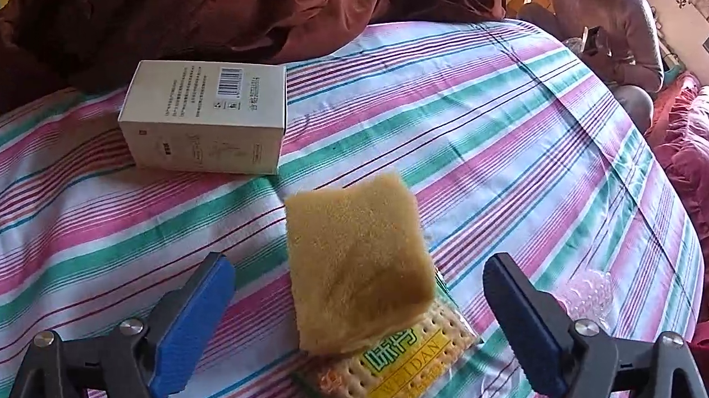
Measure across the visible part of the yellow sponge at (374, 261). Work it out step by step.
Actual span ≈ 5.3 cm
Edge pixels: (290, 280), (426, 250)
Apparent span = √((426 - 290)² + (280 - 250)²) = 139 px
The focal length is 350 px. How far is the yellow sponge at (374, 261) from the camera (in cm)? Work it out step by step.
Depth = focal length · actual span / apparent span = 350 · 5.3 / 139 = 13.3 cm
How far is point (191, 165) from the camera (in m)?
0.199
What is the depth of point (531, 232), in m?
0.258
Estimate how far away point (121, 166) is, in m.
0.187
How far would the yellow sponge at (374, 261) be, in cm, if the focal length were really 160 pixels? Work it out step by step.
Depth = focal length · actual span / apparent span = 160 · 5.3 / 139 = 6.1 cm
